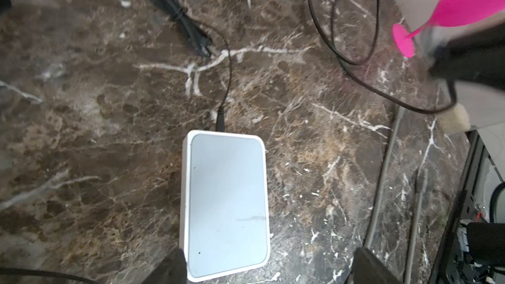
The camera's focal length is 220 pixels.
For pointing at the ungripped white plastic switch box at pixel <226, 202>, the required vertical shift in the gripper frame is down.
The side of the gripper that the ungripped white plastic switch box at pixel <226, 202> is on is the left.
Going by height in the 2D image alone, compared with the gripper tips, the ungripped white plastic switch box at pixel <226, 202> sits higher.
